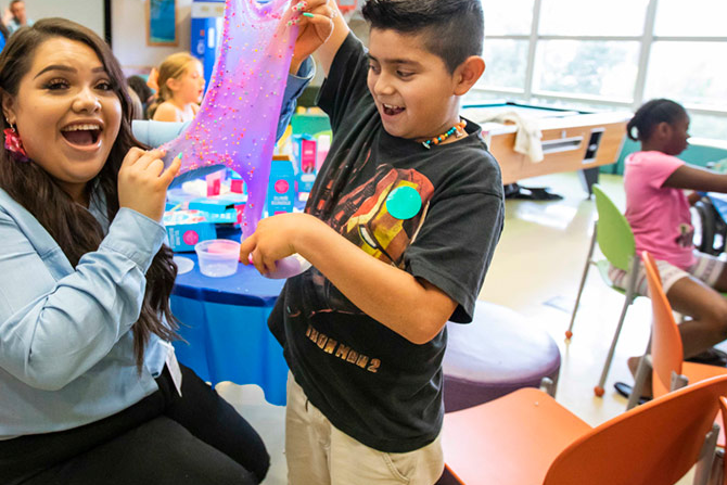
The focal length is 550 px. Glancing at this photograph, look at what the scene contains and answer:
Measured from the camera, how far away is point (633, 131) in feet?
8.91

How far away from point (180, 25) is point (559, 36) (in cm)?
744

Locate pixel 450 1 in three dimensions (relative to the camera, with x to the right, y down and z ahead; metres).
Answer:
(0.13, -0.37, 0.85)

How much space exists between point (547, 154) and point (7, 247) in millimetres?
4065

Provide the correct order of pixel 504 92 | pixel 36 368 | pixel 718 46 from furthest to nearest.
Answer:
pixel 504 92 → pixel 718 46 → pixel 36 368

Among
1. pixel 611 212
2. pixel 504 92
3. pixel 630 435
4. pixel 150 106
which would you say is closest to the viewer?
pixel 630 435

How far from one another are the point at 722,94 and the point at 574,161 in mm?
3296

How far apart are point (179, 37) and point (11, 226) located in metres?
11.6

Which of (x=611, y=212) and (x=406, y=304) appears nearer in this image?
(x=406, y=304)

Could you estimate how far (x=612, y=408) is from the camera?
8.36ft

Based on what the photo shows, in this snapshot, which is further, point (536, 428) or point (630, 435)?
point (536, 428)

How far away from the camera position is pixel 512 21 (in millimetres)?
8177

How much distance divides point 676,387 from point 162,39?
11.4 m

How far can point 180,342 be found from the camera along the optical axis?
5.26 feet

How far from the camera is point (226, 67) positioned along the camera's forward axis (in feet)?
3.11

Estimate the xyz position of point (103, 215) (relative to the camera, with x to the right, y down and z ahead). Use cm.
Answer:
(-54, -5, 107)

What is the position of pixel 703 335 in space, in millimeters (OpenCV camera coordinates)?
(1273, 334, 2454)

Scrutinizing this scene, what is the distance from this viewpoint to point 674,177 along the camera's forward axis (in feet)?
8.07

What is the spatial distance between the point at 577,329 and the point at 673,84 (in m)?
5.10

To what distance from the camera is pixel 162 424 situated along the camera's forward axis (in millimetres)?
1077

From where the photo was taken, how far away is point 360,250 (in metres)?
0.84

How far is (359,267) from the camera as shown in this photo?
2.64ft

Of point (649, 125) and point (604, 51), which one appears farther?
point (604, 51)
